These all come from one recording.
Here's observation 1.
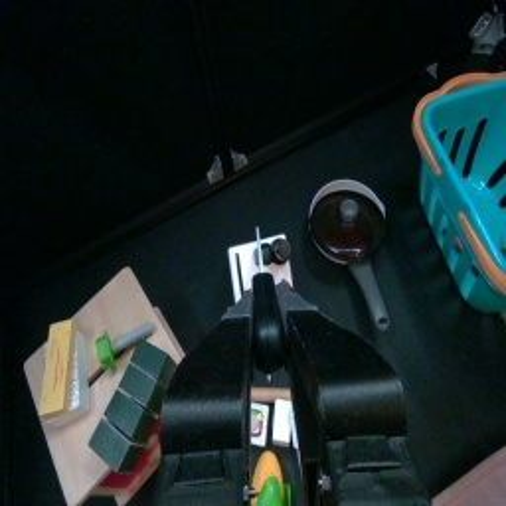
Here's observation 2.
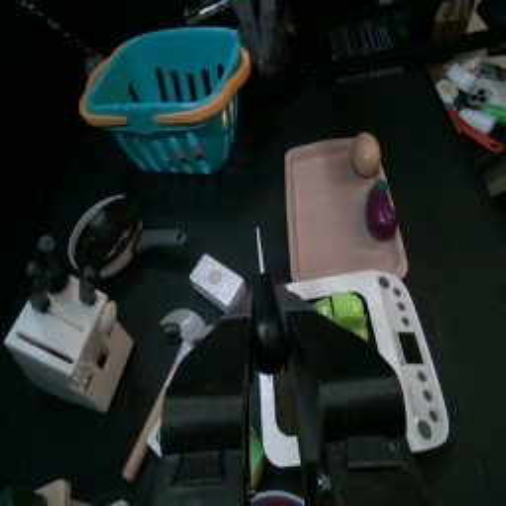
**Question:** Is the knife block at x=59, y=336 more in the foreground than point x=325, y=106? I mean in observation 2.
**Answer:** Yes.

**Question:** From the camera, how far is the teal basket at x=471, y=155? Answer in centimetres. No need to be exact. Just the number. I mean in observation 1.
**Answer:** 51

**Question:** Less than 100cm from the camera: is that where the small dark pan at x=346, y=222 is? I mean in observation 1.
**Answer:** Yes.

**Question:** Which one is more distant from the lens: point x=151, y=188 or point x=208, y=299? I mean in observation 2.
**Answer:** point x=151, y=188

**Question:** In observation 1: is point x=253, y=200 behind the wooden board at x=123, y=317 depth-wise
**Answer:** Yes.

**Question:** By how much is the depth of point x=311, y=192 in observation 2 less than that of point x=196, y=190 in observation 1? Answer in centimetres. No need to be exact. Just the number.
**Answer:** 9

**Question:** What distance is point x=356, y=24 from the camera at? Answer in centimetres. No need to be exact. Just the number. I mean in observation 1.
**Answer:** 53

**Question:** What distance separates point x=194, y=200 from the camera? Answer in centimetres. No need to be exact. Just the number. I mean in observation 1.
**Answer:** 58

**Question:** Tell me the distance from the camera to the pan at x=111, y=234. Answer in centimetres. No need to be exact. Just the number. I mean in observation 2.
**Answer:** 45

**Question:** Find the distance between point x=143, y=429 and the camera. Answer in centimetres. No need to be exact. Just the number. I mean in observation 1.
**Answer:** 32

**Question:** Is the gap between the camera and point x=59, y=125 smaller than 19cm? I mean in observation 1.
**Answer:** No.

